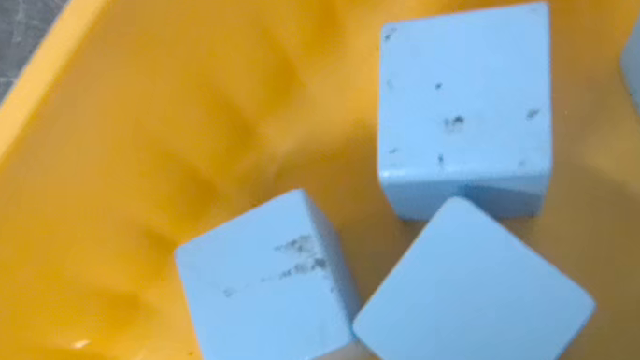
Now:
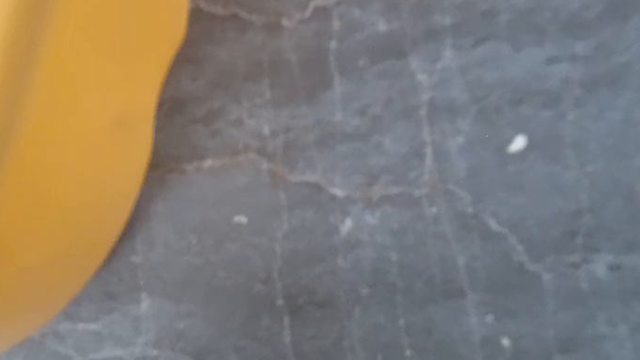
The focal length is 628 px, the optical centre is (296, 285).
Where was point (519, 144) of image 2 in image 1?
out of view
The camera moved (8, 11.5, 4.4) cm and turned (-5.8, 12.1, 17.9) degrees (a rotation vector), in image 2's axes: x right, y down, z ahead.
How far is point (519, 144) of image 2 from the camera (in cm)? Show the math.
Same point in image 1: out of view, so can't triangulate
Depth by eye: about 9.5 cm
